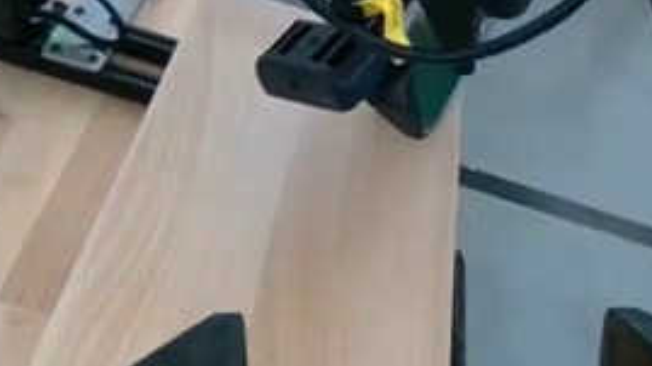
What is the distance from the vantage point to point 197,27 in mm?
544

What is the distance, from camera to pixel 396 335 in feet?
1.358

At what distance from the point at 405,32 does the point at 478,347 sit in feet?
4.222

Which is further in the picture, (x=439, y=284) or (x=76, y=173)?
(x=76, y=173)

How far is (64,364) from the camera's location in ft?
1.158

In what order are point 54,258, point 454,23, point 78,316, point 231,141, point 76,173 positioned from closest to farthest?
point 78,316
point 454,23
point 231,141
point 54,258
point 76,173

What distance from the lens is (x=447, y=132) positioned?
1.776 feet

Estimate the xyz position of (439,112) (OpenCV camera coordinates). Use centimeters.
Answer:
(7.9, -4.8, 54.2)

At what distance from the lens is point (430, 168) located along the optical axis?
512 millimetres

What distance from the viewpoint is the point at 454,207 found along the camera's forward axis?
1.618 feet

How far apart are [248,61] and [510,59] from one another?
1907mm

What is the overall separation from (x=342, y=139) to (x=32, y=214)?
0.784 feet

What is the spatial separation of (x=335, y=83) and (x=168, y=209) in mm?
134

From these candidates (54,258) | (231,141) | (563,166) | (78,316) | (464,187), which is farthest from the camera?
(563,166)

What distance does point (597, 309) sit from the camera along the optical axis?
1745mm

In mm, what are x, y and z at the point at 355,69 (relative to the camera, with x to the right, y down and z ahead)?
(13, -50, 349)

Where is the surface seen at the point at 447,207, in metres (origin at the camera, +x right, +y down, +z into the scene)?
(0.076, 0.015, 0.492)

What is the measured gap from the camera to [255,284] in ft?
1.350

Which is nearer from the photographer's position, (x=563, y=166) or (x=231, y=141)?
(x=231, y=141)

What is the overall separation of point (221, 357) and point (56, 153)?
562 millimetres

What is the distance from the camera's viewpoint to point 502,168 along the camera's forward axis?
1.982 m

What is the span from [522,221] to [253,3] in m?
1.406

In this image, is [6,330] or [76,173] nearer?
[6,330]
